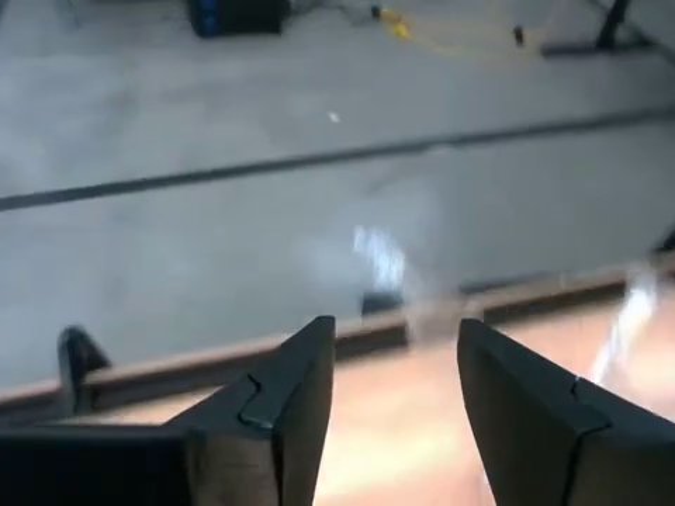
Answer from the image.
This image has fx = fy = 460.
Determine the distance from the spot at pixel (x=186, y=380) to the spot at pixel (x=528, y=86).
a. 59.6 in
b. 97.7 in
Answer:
b.
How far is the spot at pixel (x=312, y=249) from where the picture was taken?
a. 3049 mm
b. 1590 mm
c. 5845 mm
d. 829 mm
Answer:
b.
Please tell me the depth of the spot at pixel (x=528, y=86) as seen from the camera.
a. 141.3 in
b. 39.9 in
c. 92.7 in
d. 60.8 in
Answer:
c.
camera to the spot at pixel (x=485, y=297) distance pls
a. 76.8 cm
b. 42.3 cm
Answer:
b.
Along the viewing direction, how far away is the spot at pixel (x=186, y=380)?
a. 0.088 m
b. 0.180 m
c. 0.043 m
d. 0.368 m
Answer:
d.
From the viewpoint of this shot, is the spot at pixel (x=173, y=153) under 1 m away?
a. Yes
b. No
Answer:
b.
